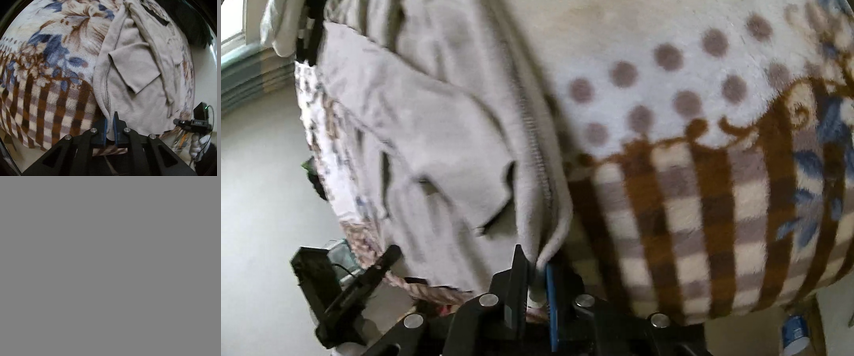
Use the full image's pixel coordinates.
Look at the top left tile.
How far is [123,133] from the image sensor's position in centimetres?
7.0

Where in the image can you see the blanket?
(47, 67)

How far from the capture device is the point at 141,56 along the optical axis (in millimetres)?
149

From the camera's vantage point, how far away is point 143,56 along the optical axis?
149 millimetres

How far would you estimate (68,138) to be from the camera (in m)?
0.06

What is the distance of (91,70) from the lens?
125mm

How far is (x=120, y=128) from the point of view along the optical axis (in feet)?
0.25

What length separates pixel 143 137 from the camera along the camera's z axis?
0.06 m
